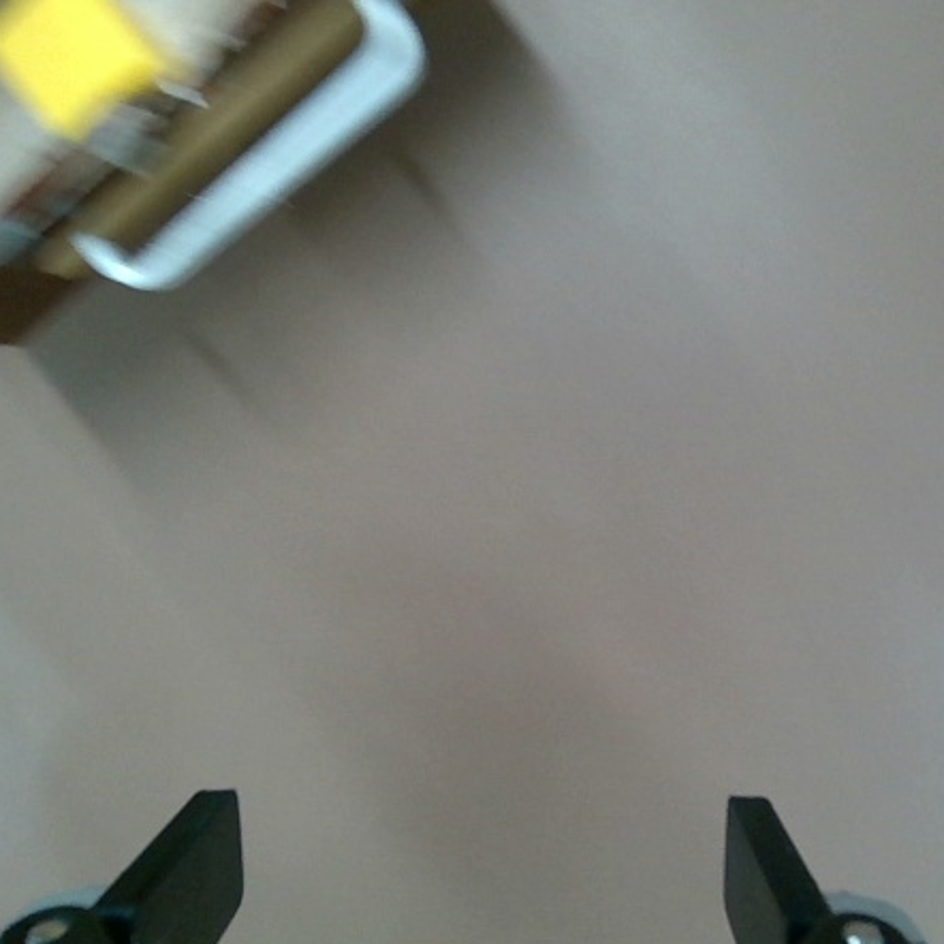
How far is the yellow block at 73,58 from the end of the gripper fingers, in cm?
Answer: 36 centimeters
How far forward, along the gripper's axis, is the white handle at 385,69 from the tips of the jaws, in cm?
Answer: 22 centimeters
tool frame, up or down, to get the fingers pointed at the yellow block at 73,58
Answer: Up
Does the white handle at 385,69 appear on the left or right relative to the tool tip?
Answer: Left
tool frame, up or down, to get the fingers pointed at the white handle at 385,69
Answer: Up
